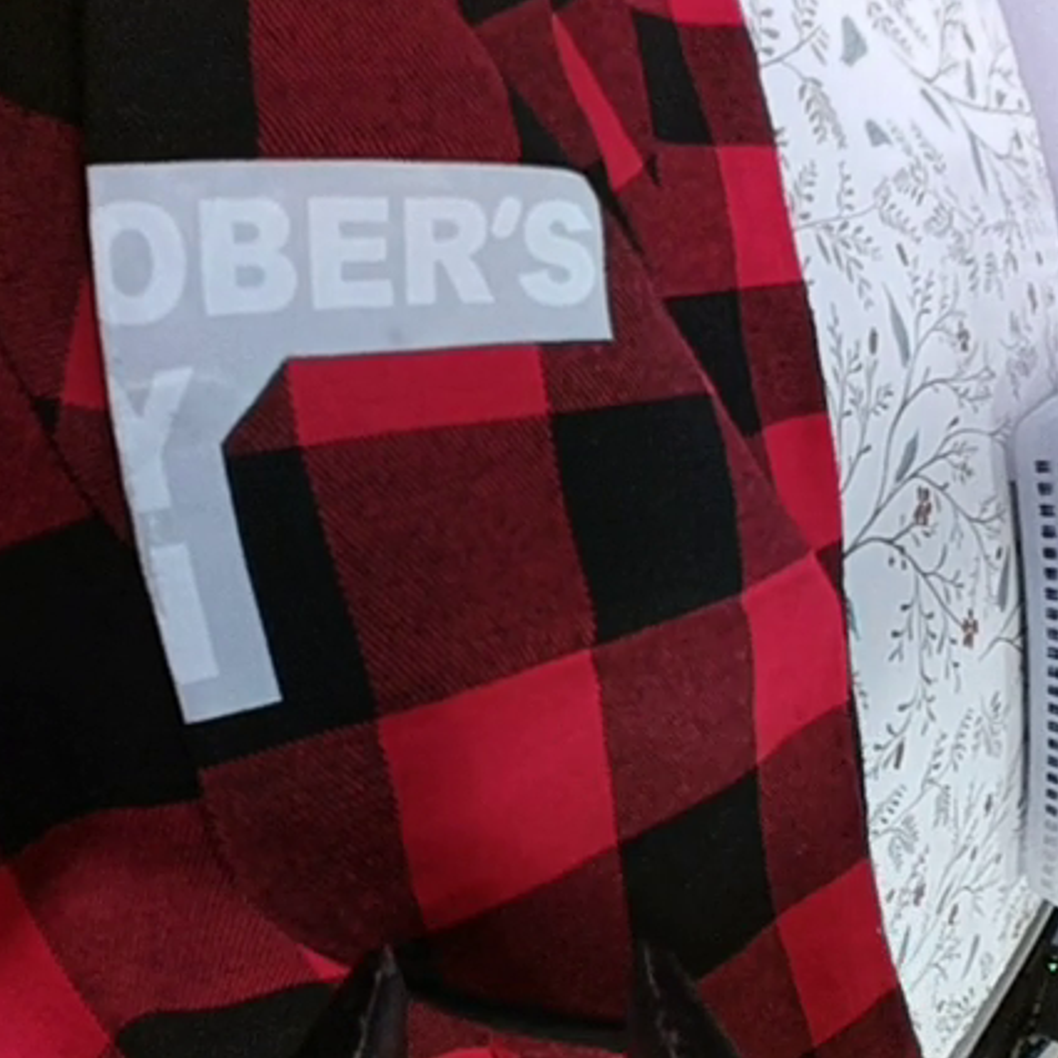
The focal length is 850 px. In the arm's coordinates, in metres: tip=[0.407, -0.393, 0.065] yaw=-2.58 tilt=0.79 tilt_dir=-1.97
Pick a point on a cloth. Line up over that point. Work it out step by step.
Cloth: at (558, 738)
Going straight down, the gripper lands at: (386, 901)
Gap right in the picture ≈ 0.028 m
Gap up in the picture ≈ 0.022 m
Picture right, in the arm's axes = (cos(yaw), sin(yaw)) = (cos(-2.58), sin(-2.58)) = (-0.846, -0.533)
Picture up, in the arm's axes = (-sin(yaw), cos(yaw)) = (0.533, -0.846)
Move = gap right · picture right + gap up · picture up = 0.028 · (-0.846, -0.533) + 0.022 · (0.533, -0.846) = (-0.012, -0.034) m
Target = tip + move = (0.407, -0.393) + (-0.012, -0.034) = (0.395, -0.427) m
Distance to move = √((-0.012)² + (-0.034)²) = 0.036 m
Lined up before the move (within 0.02 m)? 0.036 ≥ 0.02, so no
